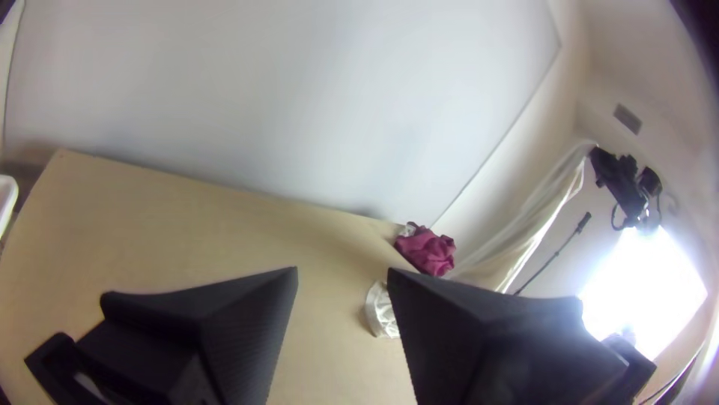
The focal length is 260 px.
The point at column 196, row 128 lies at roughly 0.538 meters from the camera.
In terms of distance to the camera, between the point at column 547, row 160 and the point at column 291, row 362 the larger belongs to the point at column 547, row 160.
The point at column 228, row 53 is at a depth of 0.454 meters.
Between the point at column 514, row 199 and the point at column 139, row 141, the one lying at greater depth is the point at column 514, row 199.
